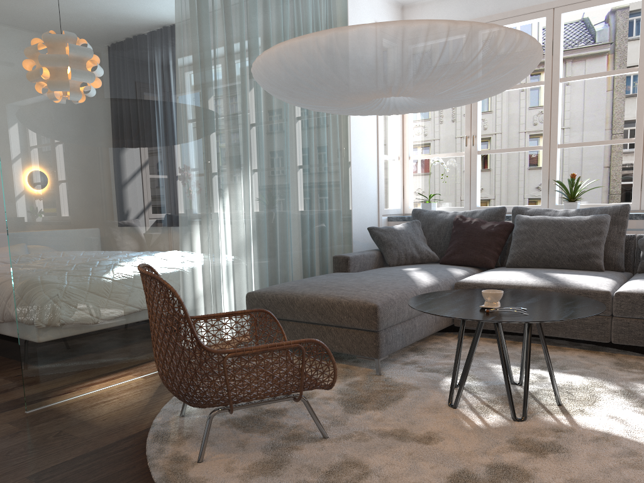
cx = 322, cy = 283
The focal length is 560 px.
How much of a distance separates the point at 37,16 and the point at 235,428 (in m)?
2.08

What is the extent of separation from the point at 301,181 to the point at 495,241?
1544 millimetres

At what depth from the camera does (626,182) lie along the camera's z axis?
174ft

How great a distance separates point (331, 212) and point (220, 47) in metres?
1.57

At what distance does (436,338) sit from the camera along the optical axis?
12.4ft

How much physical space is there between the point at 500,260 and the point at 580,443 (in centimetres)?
254

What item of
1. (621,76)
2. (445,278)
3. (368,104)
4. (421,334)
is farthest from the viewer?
(621,76)

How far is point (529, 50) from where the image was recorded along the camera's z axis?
96.9 inches

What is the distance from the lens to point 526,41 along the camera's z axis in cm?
240

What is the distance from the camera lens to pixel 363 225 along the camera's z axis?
4.97 meters

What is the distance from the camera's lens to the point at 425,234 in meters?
4.68

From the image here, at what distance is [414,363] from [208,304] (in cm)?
133

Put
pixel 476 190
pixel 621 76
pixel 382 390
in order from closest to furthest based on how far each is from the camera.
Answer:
1. pixel 382 390
2. pixel 476 190
3. pixel 621 76

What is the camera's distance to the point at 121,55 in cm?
292

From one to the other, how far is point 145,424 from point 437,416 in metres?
1.28

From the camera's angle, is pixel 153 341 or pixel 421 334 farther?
pixel 421 334

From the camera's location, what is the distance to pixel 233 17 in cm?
354

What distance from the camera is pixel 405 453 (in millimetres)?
2070

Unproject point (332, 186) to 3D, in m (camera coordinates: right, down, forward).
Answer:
(0.08, -0.79, 4.54)

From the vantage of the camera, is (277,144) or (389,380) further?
(277,144)

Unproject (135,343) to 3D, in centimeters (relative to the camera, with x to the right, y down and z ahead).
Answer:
(-104, 33, 309)

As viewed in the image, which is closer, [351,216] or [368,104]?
[368,104]

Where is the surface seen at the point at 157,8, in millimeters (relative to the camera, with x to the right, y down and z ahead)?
(-910, -1522, 3079)
